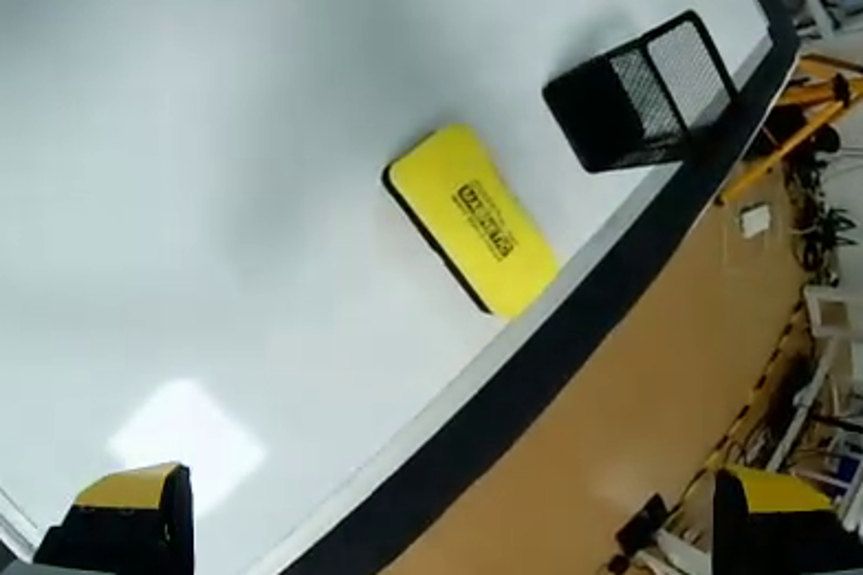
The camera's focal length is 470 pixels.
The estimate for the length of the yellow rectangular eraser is eleven centimetres.
